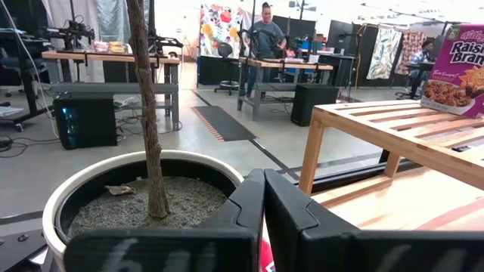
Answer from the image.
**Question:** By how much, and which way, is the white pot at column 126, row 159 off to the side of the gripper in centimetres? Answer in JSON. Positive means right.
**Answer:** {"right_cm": -15.5}

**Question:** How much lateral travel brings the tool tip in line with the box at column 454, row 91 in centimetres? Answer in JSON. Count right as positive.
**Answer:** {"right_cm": 27.9}

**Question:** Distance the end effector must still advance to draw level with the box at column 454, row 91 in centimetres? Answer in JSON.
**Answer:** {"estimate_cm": 23.9}

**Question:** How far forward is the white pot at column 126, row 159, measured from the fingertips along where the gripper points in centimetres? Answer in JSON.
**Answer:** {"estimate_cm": 17.7}

